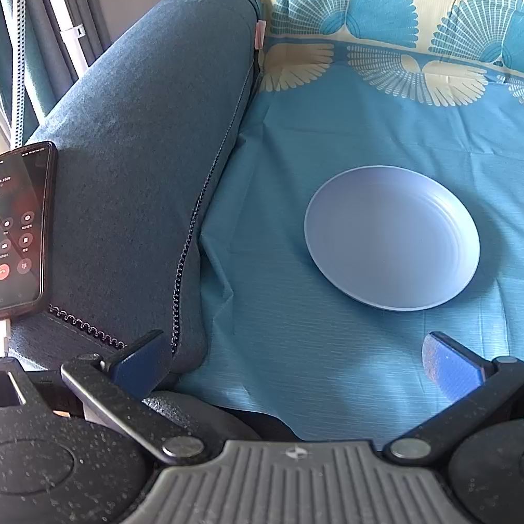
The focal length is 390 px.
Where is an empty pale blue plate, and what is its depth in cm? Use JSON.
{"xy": [392, 237], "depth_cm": 43.7}
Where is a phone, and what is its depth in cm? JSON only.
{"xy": [10, 232], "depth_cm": 23.2}
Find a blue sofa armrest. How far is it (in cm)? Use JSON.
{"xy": [144, 165], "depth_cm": 33.1}
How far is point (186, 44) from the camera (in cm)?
44.9
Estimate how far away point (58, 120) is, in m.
0.322
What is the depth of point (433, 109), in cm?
59.6
